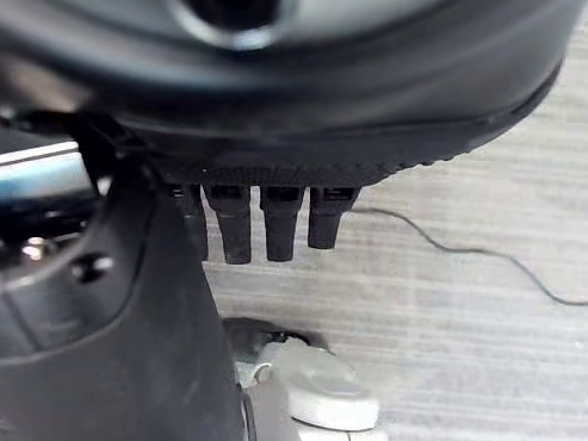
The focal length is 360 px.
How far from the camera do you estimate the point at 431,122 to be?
75 mm

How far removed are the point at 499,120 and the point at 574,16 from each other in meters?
0.02

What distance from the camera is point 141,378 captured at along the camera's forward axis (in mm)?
65

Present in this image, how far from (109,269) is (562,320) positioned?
2.454 ft

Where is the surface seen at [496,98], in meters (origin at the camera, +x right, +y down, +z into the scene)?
(0.044, -0.027, 0.080)

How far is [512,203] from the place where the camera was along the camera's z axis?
615 millimetres

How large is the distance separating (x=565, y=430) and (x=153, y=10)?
2.668 feet

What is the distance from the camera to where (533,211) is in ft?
2.03

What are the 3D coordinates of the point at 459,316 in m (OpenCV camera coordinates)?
(0.267, 0.155, 0.598)

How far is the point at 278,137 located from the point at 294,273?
514mm

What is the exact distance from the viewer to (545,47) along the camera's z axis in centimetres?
6.6

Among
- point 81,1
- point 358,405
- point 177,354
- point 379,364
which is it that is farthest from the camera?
point 379,364

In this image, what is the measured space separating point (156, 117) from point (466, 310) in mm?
642

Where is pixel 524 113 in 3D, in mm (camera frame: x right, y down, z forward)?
(53, -25, 85)

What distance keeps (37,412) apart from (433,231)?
606 mm

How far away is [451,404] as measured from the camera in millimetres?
590

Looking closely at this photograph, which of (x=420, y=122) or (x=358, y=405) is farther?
(x=358, y=405)

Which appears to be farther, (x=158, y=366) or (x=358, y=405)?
(x=358, y=405)

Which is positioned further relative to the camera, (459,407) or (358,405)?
(459,407)

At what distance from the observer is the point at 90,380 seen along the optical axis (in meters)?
0.06

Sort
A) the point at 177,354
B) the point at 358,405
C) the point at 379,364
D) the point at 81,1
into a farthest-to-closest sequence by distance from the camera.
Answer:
1. the point at 379,364
2. the point at 358,405
3. the point at 177,354
4. the point at 81,1

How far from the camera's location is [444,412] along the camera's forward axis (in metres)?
0.59

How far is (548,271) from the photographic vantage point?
24.27 inches
